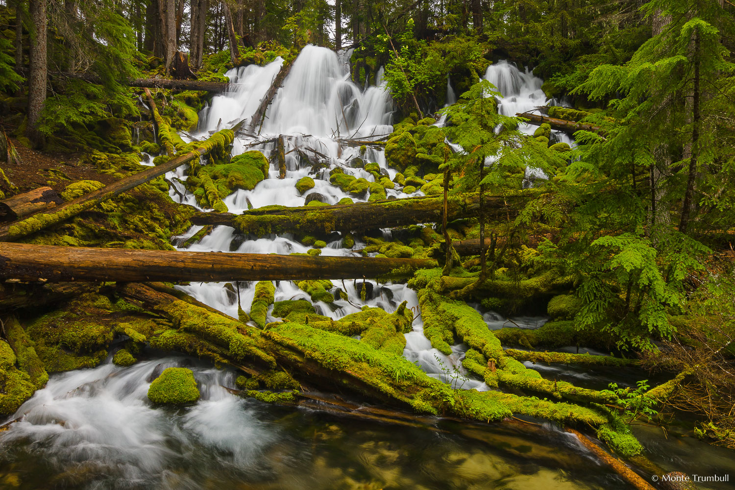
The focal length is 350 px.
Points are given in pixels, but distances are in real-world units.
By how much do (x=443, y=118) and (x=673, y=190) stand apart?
16.2m

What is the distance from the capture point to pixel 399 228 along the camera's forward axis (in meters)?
10.9

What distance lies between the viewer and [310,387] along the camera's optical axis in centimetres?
436

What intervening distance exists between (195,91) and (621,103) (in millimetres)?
20445

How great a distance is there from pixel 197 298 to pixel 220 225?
12.4 feet

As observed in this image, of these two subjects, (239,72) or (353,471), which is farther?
(239,72)

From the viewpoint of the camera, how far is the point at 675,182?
4527 millimetres

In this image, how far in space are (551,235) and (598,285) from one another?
4650 millimetres

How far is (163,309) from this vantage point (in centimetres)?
553

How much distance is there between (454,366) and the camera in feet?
16.8

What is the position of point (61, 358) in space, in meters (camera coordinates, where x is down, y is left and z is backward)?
(1.54, 4.14, -4.73)

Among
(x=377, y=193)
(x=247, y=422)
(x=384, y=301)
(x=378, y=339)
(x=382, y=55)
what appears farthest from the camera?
(x=382, y=55)

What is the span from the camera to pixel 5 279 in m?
4.66

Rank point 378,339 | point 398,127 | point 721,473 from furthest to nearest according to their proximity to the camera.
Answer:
point 398,127
point 378,339
point 721,473

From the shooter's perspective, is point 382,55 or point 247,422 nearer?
point 247,422

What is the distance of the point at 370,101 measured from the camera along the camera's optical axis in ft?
71.1

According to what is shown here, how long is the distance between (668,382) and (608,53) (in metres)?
16.8

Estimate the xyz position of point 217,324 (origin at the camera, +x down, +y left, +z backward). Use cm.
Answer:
(113, 213, -498)

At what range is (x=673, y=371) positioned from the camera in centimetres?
481

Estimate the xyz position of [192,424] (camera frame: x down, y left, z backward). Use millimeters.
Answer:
(2201, 2147, -4301)

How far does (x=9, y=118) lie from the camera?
420 inches

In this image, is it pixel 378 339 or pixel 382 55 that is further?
pixel 382 55

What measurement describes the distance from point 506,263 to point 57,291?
7.51 m
